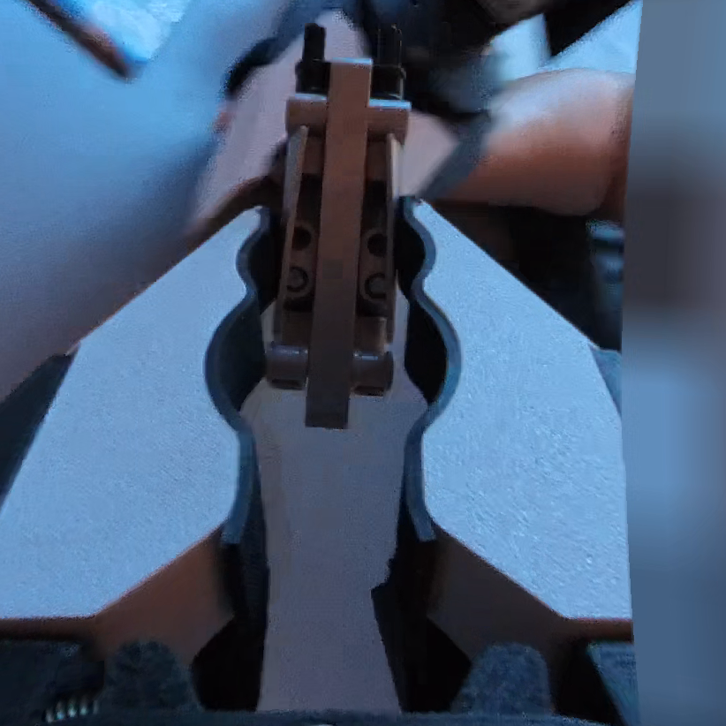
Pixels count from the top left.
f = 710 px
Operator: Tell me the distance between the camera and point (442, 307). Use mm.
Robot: approximately 103 mm
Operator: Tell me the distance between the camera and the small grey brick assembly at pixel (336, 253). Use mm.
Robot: approximately 130 mm
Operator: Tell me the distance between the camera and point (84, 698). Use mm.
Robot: approximately 67 mm
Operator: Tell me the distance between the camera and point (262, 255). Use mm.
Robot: approximately 121 mm
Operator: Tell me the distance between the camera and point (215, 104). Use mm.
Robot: approximately 326 mm
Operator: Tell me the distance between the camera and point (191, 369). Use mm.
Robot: approximately 92 mm
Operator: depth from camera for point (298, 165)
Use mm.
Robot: approximately 131 mm
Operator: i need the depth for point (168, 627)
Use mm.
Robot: approximately 72 mm
